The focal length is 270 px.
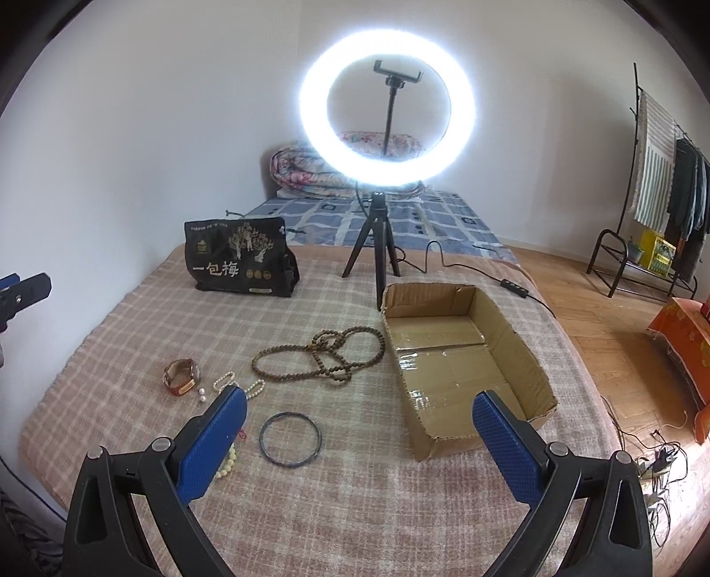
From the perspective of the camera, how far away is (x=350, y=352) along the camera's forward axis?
0.391 m

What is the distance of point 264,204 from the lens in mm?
1164

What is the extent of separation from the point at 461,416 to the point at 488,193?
1702mm

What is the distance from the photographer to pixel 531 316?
46.5 cm

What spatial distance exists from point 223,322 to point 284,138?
4.297 feet

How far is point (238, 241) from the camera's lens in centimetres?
46.5

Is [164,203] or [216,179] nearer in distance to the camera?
[164,203]

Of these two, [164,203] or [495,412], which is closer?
[495,412]

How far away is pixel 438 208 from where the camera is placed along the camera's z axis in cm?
117.0

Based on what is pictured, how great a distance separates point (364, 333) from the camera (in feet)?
1.397

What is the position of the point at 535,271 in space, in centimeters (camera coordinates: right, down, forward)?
(108.7, -22.0, 139.7)

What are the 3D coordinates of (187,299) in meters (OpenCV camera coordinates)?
(-0.349, -0.017, 0.488)

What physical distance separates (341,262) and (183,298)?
366 mm

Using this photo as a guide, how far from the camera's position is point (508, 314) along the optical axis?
46.8 centimetres

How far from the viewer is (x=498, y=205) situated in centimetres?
157.1

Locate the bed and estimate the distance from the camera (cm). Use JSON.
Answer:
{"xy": [133, 320], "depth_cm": 42.3}

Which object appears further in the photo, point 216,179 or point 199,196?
point 216,179

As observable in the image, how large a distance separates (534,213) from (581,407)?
1753 mm
